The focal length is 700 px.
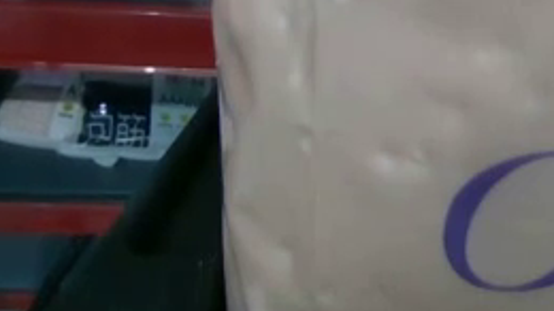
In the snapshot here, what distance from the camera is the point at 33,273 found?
110.8cm

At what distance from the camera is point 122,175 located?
73.6cm

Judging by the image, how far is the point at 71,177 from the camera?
0.741 metres

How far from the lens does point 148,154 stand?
0.706m

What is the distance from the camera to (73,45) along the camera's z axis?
0.341m

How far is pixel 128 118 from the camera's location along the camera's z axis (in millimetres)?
705

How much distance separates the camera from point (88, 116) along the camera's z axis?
2.321 ft

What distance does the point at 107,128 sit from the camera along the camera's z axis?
0.704 metres
